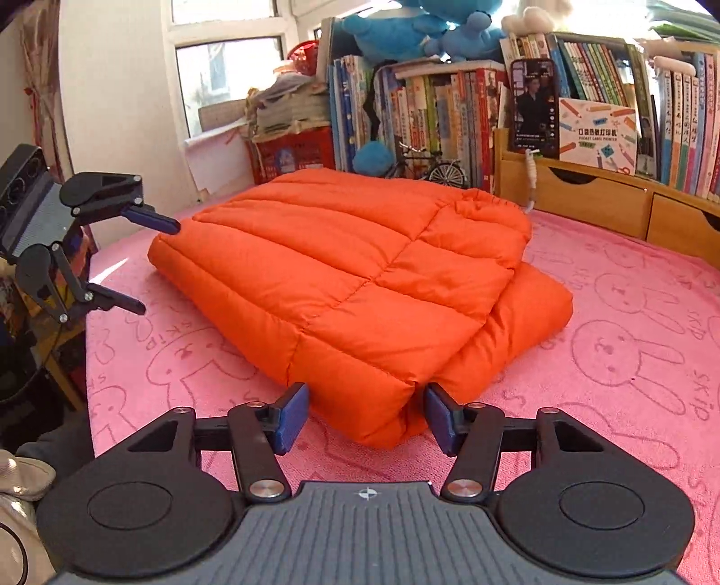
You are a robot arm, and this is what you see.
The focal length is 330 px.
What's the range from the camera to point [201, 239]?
28.8 cm.

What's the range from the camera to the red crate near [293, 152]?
76.5 cm.

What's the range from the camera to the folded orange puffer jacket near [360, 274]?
21.2 cm.

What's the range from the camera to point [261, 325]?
19.2 cm.

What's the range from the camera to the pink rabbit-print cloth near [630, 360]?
18.9 cm.

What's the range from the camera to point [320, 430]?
18.3 cm.

